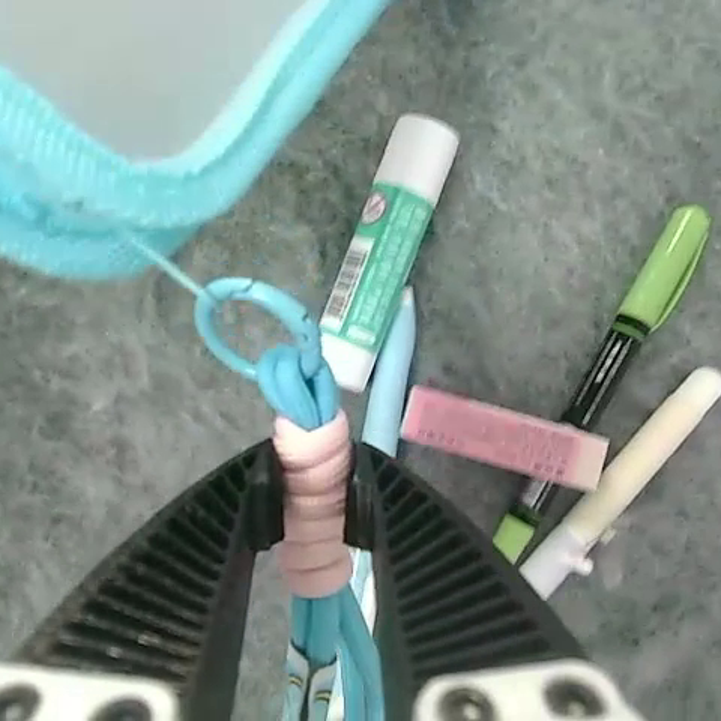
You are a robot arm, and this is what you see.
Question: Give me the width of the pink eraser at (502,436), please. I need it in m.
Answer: 0.017 metres

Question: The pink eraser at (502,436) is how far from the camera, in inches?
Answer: 7.9 inches

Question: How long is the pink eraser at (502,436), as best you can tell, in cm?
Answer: 6.0 centimetres

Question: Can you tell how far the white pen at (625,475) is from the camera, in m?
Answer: 0.215 metres

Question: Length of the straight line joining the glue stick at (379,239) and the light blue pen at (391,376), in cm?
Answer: 4.1 centimetres

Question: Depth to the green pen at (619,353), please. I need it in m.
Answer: 0.215 metres

